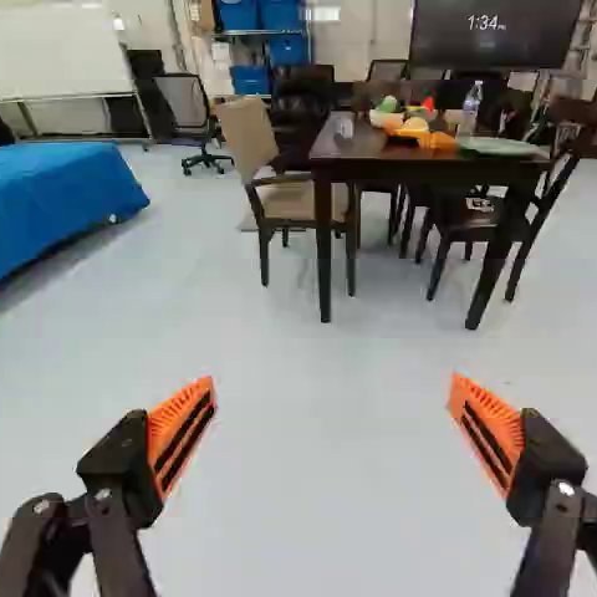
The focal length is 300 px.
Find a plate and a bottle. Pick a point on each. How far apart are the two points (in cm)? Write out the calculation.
Plate: pixel (490, 146), depth ≈ 97.6 cm
Bottle: pixel (474, 98), depth ≈ 103.6 cm
Difference across the image ≈ 20.8 cm
Depth difference = 103.6 - 97.6 = 6.0 cm
Distance = √(difference across the image² + depth difference²) = √(20.8² + 6.0²) = 21.6 cm
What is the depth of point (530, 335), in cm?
134.6
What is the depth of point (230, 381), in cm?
116.2
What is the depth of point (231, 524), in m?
0.812
